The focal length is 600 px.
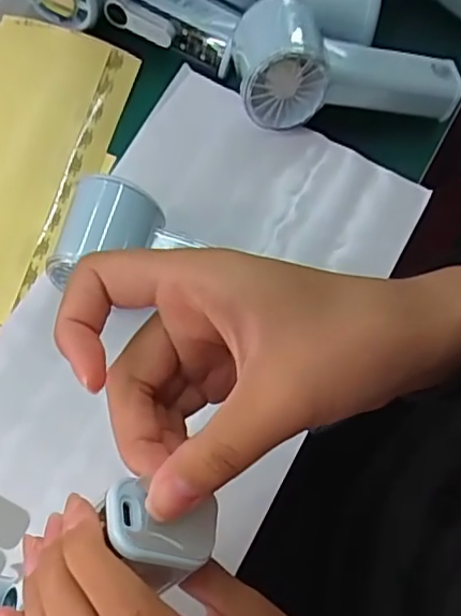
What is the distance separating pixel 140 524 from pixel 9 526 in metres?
0.176

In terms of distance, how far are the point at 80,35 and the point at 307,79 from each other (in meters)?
0.168

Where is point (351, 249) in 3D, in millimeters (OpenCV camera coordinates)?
(80, -32, 433)

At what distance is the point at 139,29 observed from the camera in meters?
0.476

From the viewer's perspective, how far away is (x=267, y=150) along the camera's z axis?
460 mm

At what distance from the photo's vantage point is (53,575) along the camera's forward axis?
0.593 feet

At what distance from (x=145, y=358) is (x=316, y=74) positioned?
0.919 ft

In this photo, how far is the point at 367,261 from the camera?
0.433m

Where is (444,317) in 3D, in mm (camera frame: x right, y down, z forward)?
(71, 7, 211)

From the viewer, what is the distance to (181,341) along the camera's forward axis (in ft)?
0.698

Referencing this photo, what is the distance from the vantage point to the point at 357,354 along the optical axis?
0.193 meters

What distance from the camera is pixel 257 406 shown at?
18.6 centimetres

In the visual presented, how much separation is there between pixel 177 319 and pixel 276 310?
0.114 feet

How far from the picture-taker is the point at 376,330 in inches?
7.78

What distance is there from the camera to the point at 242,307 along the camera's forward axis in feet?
0.637

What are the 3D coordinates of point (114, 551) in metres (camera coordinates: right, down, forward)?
(-0.038, 0.078, 0.178)
